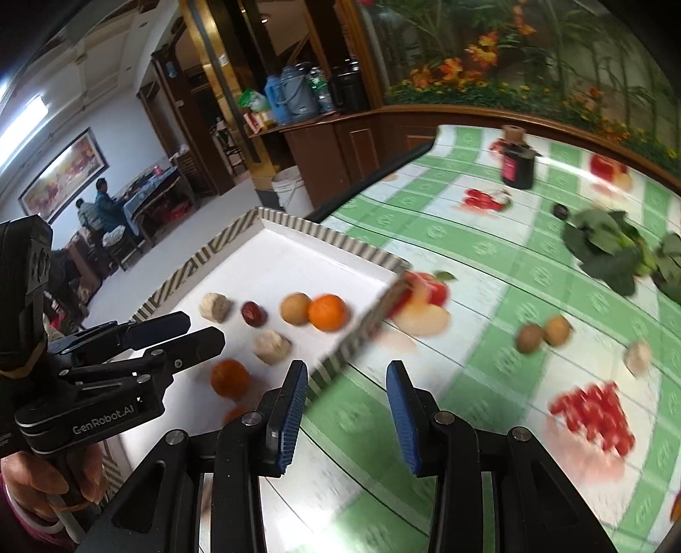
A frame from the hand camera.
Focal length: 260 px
Seen from the camera, the point at <419, 458> lies at a depth of 0.064 m.
From the camera's viewpoint, the farther of the point at <403, 297> and the point at <158, 280> is the point at <158, 280>.
The range from the camera to the point at <276, 393> is 0.096 m.
The straight-line distance between the point at <487, 468> and the point at <276, 393> is 0.082 m.
